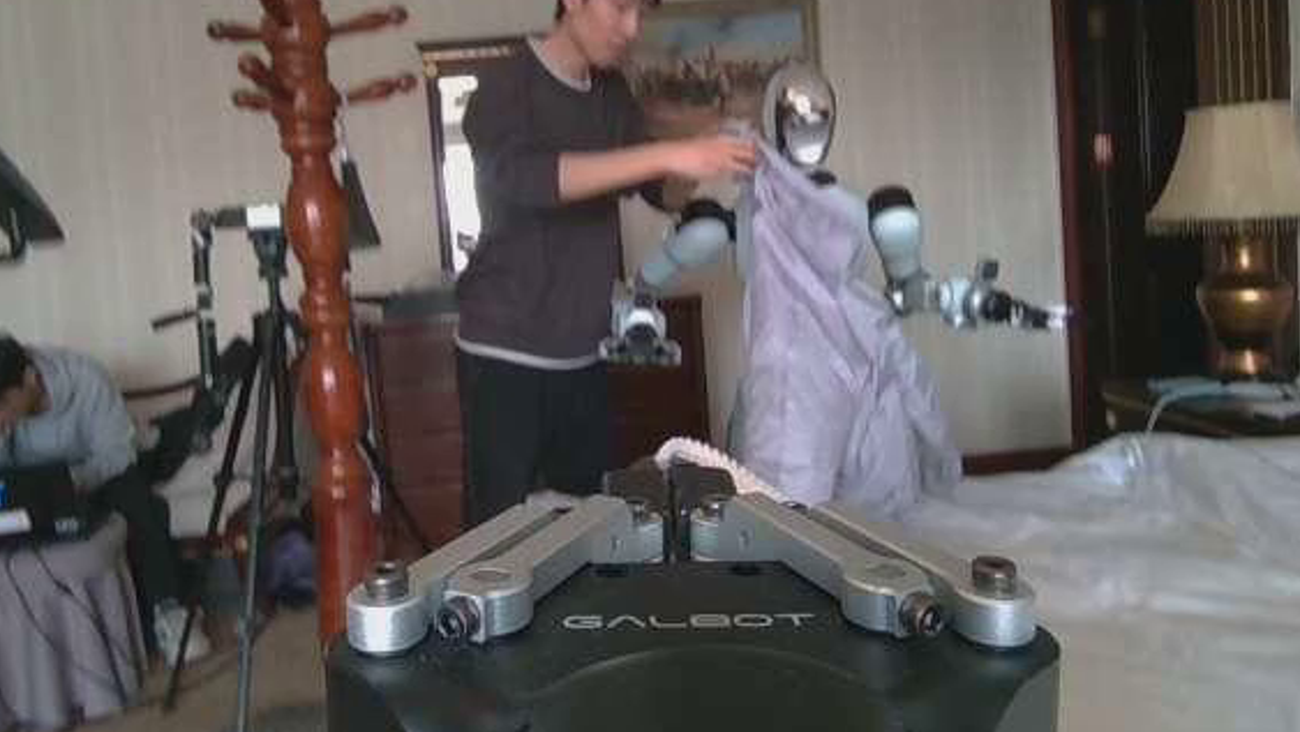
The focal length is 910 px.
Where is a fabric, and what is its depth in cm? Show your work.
Pixel: (539, 280)
Edge pixels: (541, 359), (556, 80)
Size in pixels = sqrt((556 - 541)^2 + (359 - 80)^2) = 279 px
True size ≈ 53.4 cm
Depth = focal length * true size / size in pixels = 910 * 53.4 / 279 = 174.2 cm
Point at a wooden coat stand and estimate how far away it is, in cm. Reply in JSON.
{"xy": [292, 84], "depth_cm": 120.1}
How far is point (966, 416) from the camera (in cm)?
373.9
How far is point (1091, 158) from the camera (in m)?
3.58
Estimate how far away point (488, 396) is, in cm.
172.8
